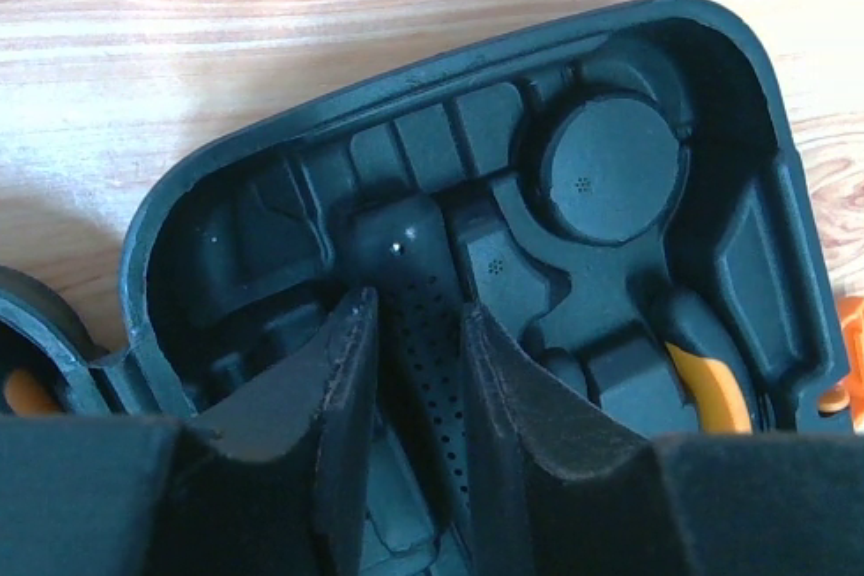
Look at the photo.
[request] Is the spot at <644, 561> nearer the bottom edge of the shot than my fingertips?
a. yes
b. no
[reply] a
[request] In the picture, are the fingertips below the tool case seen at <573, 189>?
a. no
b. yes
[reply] b
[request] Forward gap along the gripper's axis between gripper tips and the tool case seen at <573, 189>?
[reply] 25 millimeters
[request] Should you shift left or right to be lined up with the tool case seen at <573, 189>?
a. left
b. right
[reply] b
